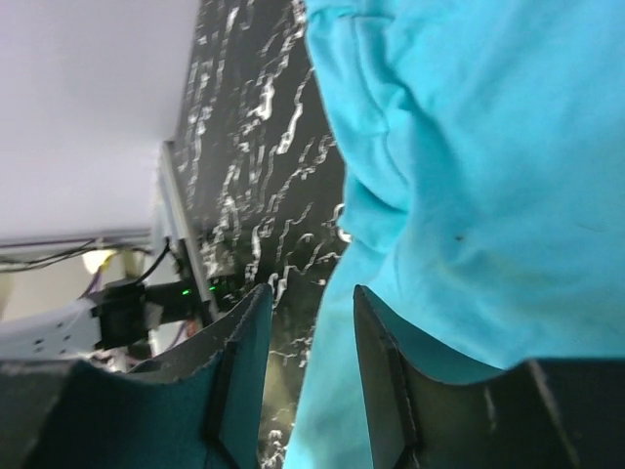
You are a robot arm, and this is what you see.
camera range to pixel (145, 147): 0.71 metres
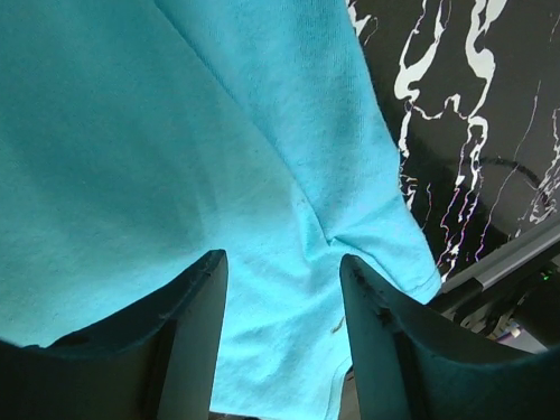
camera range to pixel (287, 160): 0.16 metres
